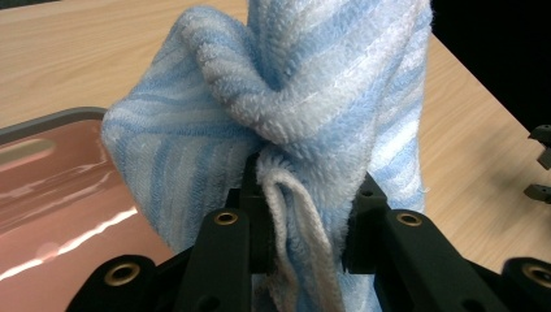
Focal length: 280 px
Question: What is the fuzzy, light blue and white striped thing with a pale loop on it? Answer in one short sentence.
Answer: It is a towel.

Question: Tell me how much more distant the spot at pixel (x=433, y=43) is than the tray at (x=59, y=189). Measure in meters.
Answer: Around 0.260 m deeper.

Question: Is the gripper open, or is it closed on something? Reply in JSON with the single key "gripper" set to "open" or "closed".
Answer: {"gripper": "closed"}

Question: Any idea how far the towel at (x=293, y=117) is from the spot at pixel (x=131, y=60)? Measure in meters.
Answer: The distance is about 0.332 m.

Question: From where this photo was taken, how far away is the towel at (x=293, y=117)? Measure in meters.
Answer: Close to 0.072 m.

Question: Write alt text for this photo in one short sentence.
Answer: A black gripper holds a bunched blue and white towel above a light wooden table, beside a pink tray.

